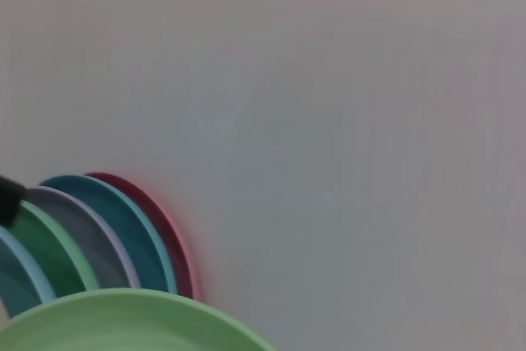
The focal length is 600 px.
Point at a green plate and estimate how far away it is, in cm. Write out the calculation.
Pixel: (67, 269)
Edges: (37, 262), (70, 237)
Size in pixels = √((70 − 37)² + (262 − 237)²) = 41 px
Actual size ≈ 2.6 cm
Depth = focal length × actual size / size in pixels = 600 × 2.6 / 41 = 38.0 cm
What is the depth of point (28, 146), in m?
0.549
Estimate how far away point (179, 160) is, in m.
0.470
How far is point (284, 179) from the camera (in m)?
0.429
